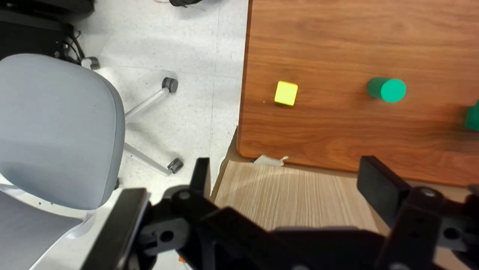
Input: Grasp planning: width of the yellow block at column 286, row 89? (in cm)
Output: 3.0 centimeters
